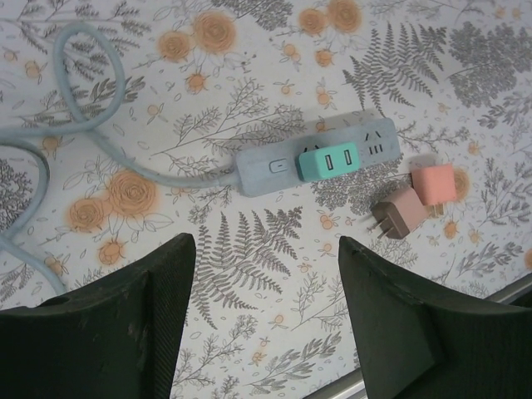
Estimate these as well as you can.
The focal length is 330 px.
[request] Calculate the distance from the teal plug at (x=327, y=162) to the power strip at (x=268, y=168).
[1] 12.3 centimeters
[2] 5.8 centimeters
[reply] 2
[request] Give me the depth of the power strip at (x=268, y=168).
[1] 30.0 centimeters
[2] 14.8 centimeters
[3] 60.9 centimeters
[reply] 1
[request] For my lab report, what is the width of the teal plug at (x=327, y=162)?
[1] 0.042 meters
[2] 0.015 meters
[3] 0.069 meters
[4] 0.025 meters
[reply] 4
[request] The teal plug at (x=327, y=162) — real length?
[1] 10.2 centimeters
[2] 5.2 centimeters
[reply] 2
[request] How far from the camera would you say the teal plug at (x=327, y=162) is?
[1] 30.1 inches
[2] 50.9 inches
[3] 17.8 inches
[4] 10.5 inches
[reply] 4
